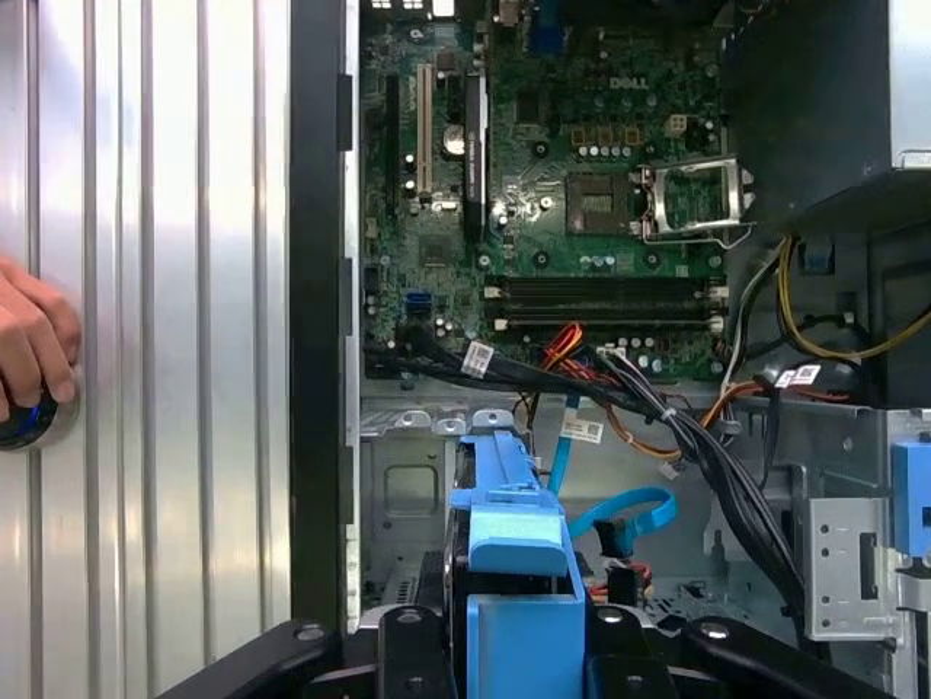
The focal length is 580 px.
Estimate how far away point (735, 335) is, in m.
0.385
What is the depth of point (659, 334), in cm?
38.5
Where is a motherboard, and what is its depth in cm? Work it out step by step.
Pixel: (515, 139)
Endpoints: (542, 346), (545, 33)
Apparent span = sqrt((545 - 542)**2 + (346 - 33)**2) = 313 px
Physical span ~ 20.9 cm
Distance from the camera = focal length * physical span / apparent span = 580 * 20.9 / 313 = 38.7 cm
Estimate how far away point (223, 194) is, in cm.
40.2
